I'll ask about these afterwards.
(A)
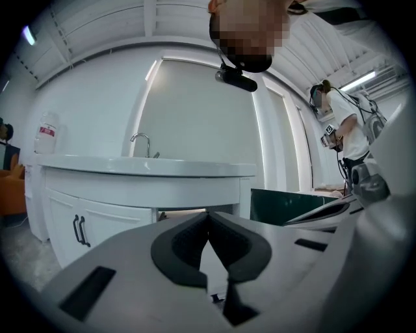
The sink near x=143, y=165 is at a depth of 24.1 centimetres.
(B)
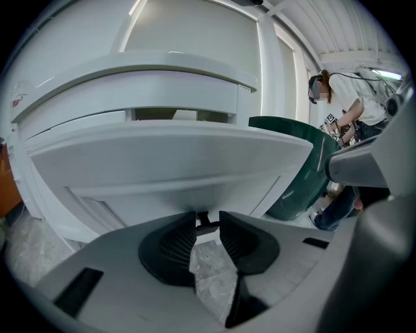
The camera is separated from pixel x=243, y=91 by 24.5 centimetres.
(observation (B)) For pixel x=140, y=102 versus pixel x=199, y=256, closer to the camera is pixel x=140, y=102.
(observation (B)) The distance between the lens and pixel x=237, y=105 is 25.6 centimetres.
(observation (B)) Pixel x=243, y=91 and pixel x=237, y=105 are 5.5 centimetres apart.
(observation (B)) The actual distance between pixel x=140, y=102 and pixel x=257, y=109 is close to 122.3 centimetres.
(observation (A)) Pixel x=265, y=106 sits 117.1 centimetres from the camera.
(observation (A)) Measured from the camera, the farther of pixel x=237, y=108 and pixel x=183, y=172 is pixel x=237, y=108.
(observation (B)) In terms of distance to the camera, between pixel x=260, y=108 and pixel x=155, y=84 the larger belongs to pixel x=260, y=108.
